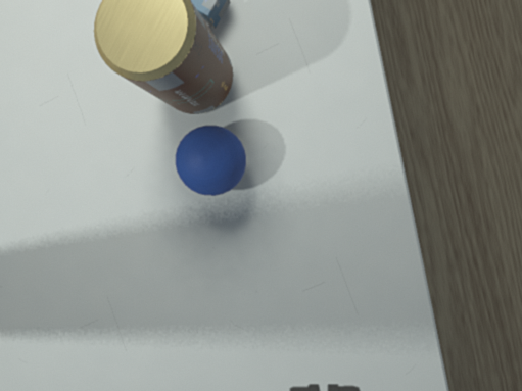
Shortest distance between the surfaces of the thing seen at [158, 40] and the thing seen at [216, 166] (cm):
1.6 cm
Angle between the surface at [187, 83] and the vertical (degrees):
0 degrees
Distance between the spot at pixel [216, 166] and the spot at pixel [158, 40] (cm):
10.1 cm
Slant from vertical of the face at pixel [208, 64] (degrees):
0 degrees
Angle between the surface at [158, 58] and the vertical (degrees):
90 degrees
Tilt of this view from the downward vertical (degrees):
8 degrees
